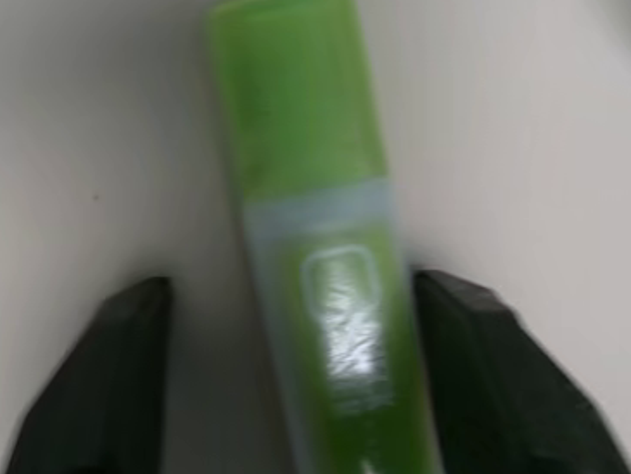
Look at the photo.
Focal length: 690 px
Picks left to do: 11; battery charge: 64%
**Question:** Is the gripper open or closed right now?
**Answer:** It's open

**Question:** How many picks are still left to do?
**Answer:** 11 picks

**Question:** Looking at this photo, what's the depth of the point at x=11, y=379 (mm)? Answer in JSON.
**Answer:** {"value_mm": 109}

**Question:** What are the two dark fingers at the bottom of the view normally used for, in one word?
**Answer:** Gripping

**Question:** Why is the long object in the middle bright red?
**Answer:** The long object in the middle is actually green, not red.

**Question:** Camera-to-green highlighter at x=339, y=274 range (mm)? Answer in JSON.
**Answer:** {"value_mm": 102}

